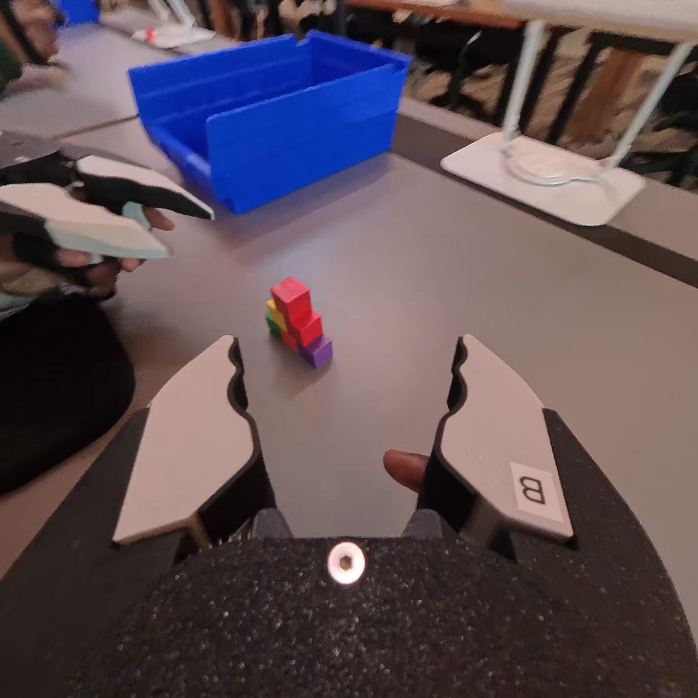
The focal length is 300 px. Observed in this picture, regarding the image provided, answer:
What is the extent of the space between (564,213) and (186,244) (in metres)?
0.442

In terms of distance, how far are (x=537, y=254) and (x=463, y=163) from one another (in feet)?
0.663

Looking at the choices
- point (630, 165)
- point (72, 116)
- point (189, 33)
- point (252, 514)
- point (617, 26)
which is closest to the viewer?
point (252, 514)

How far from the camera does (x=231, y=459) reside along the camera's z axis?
0.071 meters

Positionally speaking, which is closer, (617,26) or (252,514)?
(252,514)

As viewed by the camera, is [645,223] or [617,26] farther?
[645,223]

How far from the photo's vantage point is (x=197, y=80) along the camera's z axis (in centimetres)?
42.3

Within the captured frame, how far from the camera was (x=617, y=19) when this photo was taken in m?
0.273

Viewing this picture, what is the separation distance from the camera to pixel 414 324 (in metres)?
0.273

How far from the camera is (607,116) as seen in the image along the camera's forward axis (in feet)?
6.376

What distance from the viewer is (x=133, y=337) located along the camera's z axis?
0.878ft

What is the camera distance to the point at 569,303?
11.17 inches

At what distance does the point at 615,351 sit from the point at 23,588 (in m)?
0.344

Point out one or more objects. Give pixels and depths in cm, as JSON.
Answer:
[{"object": "pyramid", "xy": [299, 322], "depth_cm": 22.2}, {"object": "purple cube", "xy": [317, 351], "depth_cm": 23.3}, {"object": "blue plastic bin", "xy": [272, 116], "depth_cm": 31.9}]

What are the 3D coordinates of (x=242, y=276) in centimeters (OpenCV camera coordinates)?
(-10.9, -7.4, 31.3)

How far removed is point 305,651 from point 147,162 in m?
0.604

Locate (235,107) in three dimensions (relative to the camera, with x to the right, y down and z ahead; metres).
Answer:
(-0.171, -0.365, 0.467)

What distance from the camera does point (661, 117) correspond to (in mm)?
1366
